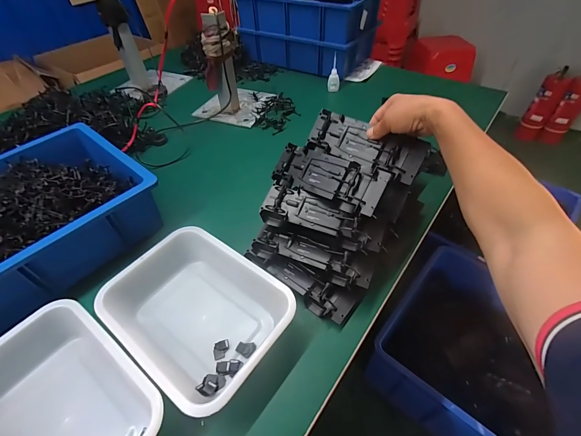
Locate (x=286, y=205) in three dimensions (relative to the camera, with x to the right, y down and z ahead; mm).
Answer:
(-6, -20, 485)

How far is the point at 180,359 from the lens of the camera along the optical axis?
414 mm

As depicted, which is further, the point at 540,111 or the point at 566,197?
the point at 540,111

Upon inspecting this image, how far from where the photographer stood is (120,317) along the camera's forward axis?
432mm

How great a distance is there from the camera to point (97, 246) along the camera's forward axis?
48.5 cm

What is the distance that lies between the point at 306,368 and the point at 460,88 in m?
0.958

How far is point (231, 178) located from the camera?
0.739m

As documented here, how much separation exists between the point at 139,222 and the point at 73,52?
2.050 meters

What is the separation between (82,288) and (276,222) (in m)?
0.335

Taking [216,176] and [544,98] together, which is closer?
[216,176]

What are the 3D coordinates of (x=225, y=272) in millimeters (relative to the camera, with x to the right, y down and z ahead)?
(-107, 90, 488)

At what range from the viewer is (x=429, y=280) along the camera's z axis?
1008mm

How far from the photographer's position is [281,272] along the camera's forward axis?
19.12 inches

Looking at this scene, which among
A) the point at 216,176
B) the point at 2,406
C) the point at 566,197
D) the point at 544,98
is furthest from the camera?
the point at 544,98

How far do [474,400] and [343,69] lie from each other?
43.35 inches

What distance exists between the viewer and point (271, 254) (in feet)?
1.603

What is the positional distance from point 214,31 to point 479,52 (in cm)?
232.0

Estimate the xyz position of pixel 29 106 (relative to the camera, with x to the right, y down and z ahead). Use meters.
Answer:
(-0.725, -0.309, 0.824)

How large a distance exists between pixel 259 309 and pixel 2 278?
34.9 centimetres

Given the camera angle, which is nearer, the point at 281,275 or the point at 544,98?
the point at 281,275

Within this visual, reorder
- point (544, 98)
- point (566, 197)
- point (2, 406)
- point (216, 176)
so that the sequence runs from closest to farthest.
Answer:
point (2, 406) < point (216, 176) < point (566, 197) < point (544, 98)

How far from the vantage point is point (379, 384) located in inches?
38.45

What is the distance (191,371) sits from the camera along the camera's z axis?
1.324 feet
